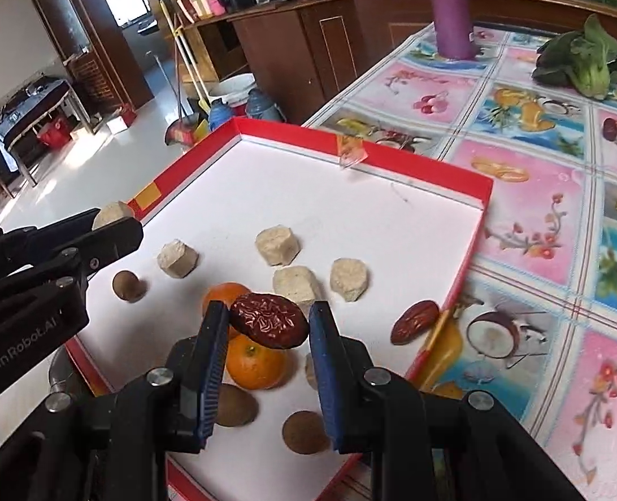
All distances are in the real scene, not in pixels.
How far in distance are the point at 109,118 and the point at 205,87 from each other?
1.67 metres

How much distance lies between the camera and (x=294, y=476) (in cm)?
14.8

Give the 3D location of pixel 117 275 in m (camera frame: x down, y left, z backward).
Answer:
(0.021, 0.141, -0.230)

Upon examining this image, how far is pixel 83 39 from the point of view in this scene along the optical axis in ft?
9.22

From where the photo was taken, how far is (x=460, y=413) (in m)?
0.07

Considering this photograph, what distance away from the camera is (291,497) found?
0.14 m

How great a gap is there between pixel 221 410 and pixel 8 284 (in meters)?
0.12

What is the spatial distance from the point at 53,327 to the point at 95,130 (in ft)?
12.96

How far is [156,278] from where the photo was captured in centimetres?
24.9

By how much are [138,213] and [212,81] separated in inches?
77.31

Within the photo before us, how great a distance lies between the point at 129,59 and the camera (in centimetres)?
282.5

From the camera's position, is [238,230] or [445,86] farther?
[445,86]

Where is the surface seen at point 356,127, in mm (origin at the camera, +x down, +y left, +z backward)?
(-125, -51, -342)

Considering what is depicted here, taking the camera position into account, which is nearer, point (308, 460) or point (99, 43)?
point (308, 460)

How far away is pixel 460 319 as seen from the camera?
0.625ft

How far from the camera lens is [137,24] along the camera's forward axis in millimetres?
3673

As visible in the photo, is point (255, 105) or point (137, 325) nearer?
point (137, 325)
